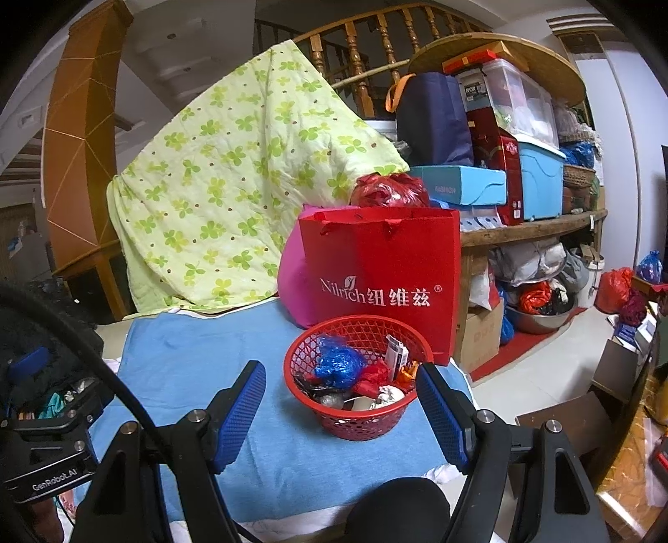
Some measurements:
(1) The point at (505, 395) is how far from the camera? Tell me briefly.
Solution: Its depth is about 87.0 centimeters.
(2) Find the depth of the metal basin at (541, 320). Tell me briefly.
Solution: Estimated at 105.0 centimeters.
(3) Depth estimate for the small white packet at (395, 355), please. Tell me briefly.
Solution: 46.4 centimeters, roughly.
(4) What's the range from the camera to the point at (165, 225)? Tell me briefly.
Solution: Roughly 107.1 centimeters from the viewpoint.
